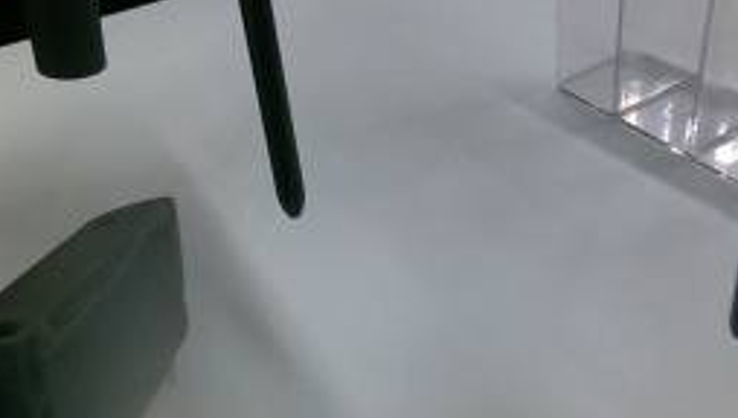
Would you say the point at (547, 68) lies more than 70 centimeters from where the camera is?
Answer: No.
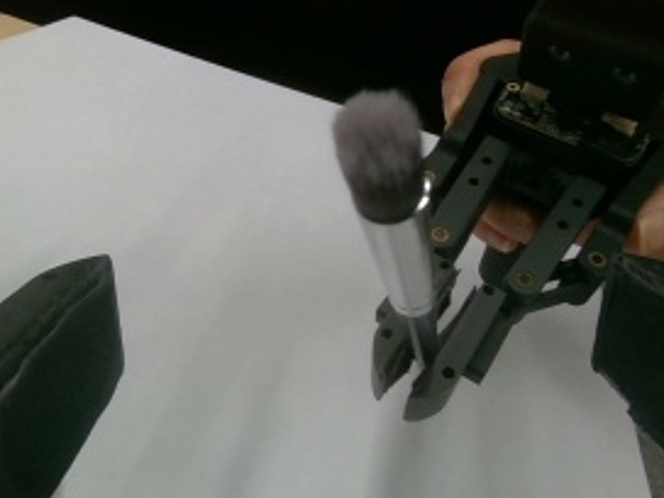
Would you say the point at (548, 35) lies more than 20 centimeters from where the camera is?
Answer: No.
